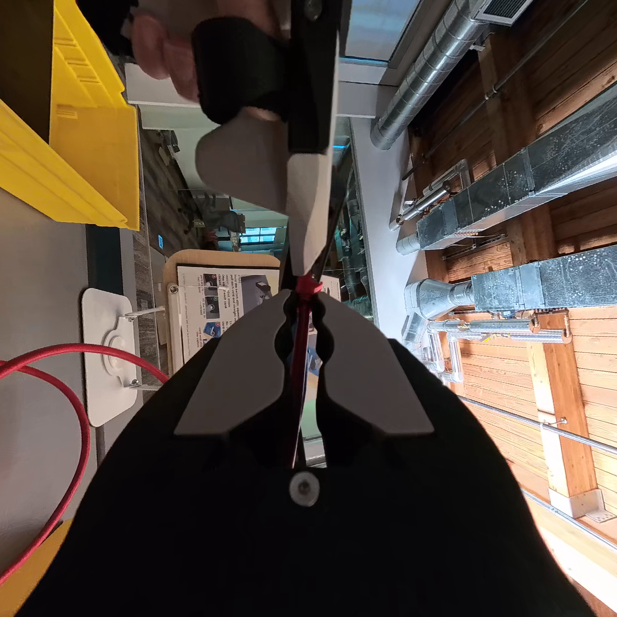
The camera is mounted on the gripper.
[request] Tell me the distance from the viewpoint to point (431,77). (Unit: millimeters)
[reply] 2348 mm
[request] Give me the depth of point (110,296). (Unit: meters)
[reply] 0.488 m
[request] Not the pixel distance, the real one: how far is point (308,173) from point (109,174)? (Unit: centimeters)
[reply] 44.8 cm
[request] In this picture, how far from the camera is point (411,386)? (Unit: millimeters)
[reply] 77 mm
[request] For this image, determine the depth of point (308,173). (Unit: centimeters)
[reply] 10.0 cm
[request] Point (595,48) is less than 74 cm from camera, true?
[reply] No
